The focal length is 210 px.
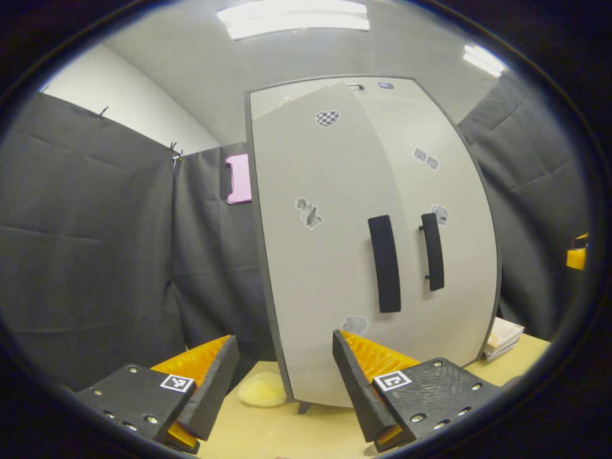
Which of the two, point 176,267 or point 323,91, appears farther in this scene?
point 176,267

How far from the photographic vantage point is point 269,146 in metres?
0.421

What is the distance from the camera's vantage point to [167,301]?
75.3 centimetres

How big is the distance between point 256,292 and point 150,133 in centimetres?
184.0

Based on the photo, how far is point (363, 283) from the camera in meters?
0.333

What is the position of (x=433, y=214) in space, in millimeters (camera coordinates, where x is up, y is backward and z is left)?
(29, -296, -216)

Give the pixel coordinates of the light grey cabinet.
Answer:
[322, 268]

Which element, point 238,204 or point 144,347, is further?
point 238,204

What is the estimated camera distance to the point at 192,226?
93.7 centimetres

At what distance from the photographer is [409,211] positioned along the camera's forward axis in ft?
1.088

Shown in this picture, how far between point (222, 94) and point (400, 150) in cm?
251.6

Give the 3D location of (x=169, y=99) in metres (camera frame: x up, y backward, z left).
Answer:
(1.798, -1.535, 1.547)

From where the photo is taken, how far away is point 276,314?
367 millimetres

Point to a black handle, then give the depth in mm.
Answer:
[384, 262], 304 mm

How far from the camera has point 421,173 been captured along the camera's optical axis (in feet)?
1.105

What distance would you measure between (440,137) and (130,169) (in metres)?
1.257

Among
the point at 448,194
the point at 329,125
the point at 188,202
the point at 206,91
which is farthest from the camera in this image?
the point at 206,91

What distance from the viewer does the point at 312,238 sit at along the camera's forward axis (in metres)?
0.368

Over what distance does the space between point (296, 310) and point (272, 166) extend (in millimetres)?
338
